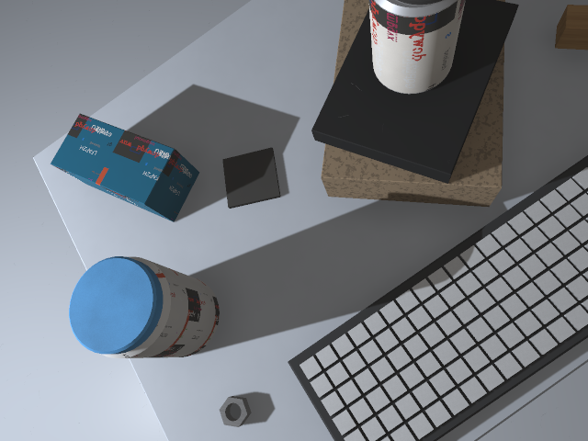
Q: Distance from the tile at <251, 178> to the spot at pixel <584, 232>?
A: They're about 34.2 cm apart.
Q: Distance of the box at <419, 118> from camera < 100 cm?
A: Yes
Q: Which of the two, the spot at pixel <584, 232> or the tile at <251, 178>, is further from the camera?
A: That would be the tile at <251, 178>.
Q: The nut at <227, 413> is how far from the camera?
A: It's 44.2 cm away.
